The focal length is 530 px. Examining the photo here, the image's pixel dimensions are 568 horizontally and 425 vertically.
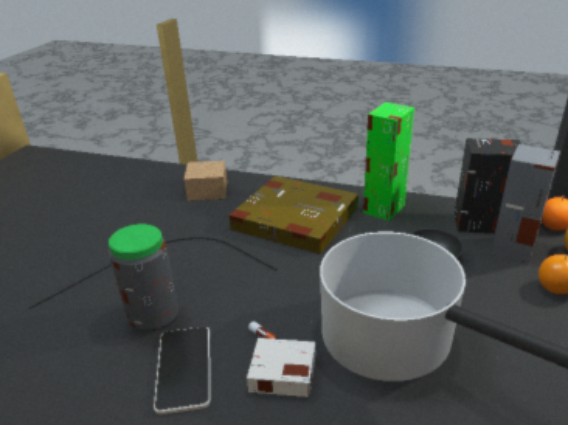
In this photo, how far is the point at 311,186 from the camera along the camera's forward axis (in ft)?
3.653

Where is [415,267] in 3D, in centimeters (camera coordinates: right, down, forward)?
(20.8, 8.7, 82.0)

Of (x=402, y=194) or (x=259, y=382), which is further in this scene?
(x=402, y=194)

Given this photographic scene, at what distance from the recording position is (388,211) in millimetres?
1042

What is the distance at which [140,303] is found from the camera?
2.556ft

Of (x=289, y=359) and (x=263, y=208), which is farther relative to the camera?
(x=263, y=208)

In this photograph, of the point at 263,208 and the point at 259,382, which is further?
the point at 263,208

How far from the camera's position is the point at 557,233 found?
98.9cm

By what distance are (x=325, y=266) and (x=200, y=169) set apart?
494mm

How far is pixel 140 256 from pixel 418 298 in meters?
0.434

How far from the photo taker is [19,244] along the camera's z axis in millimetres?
1036

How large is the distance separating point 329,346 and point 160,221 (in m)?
0.496

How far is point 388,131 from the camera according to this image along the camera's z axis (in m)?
0.963

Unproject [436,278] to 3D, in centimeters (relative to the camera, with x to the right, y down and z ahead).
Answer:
(23.5, 10.1, 79.4)

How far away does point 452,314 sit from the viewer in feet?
2.136

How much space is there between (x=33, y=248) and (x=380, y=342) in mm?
698

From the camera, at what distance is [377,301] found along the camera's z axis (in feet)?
2.750
